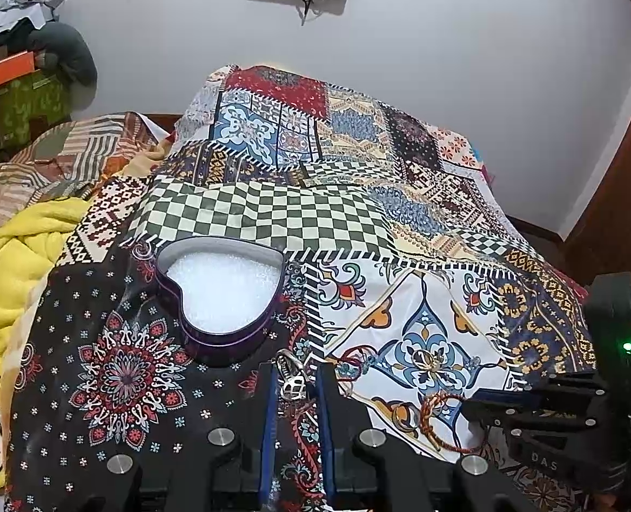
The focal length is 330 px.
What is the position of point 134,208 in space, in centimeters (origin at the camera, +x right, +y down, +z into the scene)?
(-18.7, -5.4, 30.9)

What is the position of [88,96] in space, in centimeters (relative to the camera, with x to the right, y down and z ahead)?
(-111.1, -84.4, 123.7)

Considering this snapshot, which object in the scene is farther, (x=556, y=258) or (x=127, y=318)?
(x=556, y=258)

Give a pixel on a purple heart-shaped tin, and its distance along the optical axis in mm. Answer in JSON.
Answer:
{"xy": [225, 294], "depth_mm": 232}

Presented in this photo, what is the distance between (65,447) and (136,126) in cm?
90.8

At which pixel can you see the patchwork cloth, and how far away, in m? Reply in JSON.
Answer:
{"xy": [297, 202], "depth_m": 0.352}

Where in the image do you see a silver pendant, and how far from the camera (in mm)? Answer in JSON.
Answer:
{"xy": [292, 388], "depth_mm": 209}

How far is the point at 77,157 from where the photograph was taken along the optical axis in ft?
2.284

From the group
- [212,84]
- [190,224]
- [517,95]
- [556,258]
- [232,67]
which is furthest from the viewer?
[556,258]

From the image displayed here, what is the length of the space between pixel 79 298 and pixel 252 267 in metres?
0.149

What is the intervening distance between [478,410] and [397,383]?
67mm

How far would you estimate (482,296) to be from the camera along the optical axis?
12.29 inches

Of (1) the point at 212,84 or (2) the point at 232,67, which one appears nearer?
(1) the point at 212,84

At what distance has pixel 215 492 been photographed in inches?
2.18

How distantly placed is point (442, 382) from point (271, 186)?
277mm

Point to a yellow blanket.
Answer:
[0, 278]

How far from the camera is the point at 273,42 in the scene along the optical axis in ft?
4.023

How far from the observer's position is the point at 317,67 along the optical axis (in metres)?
1.322

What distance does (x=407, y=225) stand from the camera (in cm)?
37.9

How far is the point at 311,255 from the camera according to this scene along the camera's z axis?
29.6 centimetres

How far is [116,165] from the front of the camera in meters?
0.736
